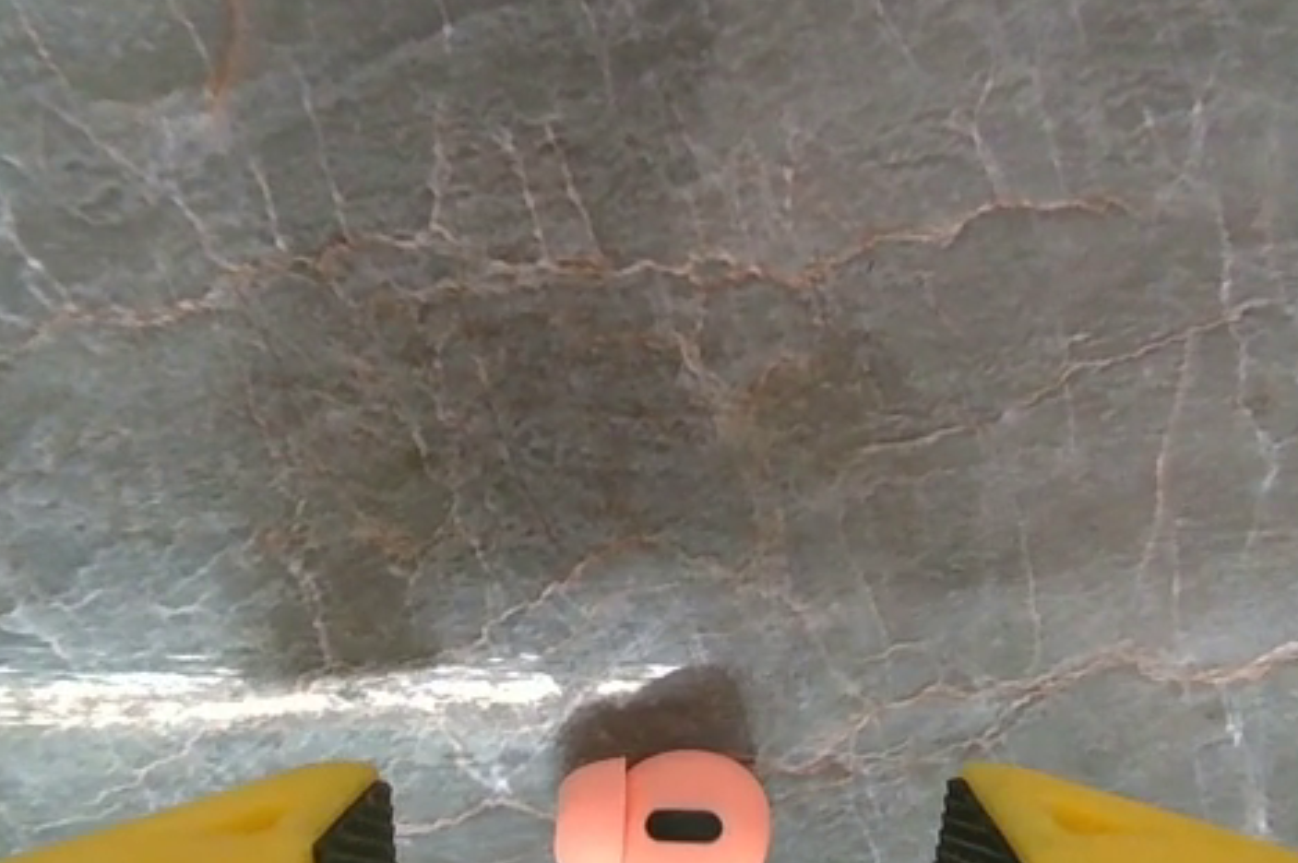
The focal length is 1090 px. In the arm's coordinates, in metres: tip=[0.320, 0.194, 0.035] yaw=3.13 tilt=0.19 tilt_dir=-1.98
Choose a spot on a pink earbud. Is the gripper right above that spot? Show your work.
Pink earbud: at (668, 831)
Going straight down, the gripper lands at: (653, 687)
Error right in the picture ≈ 0.000 m
Error up in the picture ≈ -0.009 m
Picture right, in the arm's axes = (cos(yaw), sin(yaw)) = (cos(3.13), sin(3.13)) = (-1.000, 0.012)
Picture up, in the arm's axes = (-sin(yaw), cos(yaw)) = (-0.012, -1.000)
Move = error right × picture right + error up × picture up = 0.000 × (-1.000, 0.012) + (-0.009) × (-0.012, -1.000) = (0.000, 0.009) m
New position = tip + move = (0.320, 0.194) + (0.000, 0.009) = (0.320, 0.203) m
Distance to move = √(0.000² + 0.009²) = 0.009 m
Lined up (within 0.02 m)? 0.009 < 0.02, so yes
